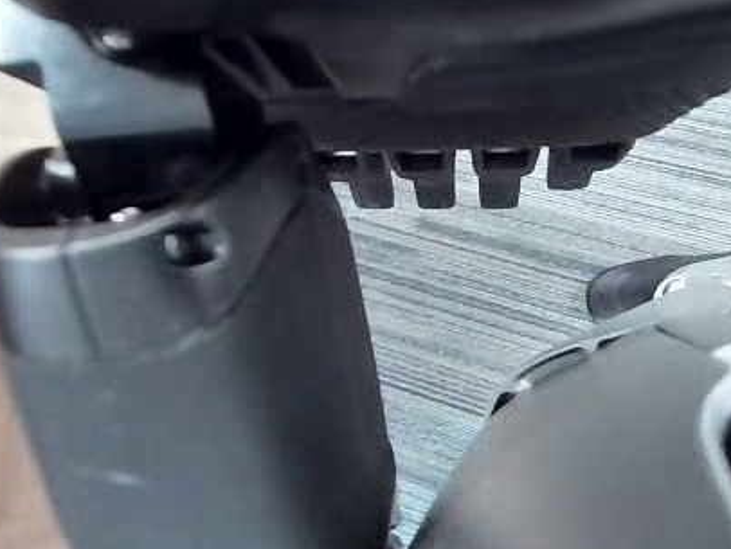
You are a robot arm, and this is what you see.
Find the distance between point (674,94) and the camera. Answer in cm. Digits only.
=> 5.7
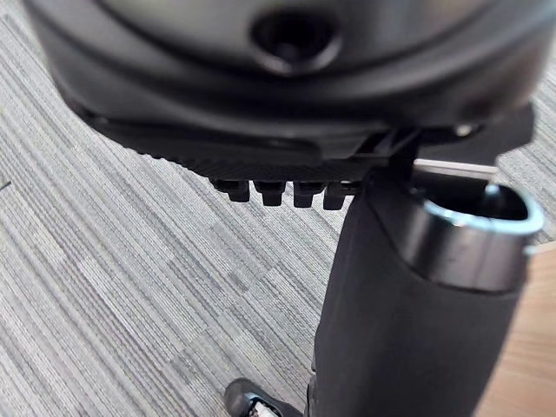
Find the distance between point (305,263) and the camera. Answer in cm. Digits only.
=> 52.7
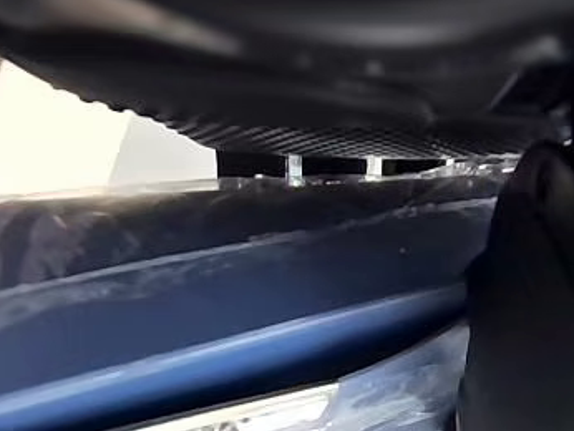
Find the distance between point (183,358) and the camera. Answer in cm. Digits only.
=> 7.5
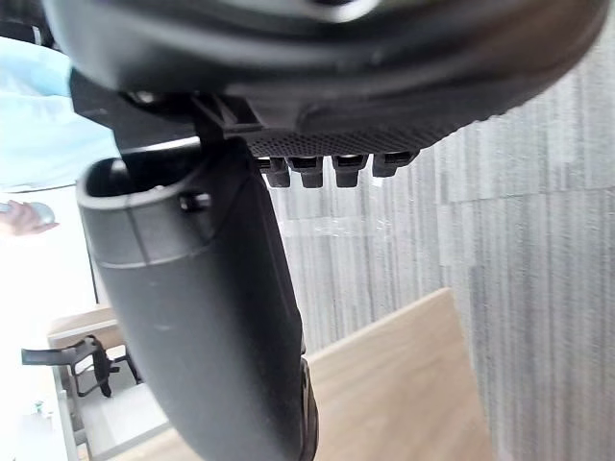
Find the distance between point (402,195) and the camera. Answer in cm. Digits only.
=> 72.6
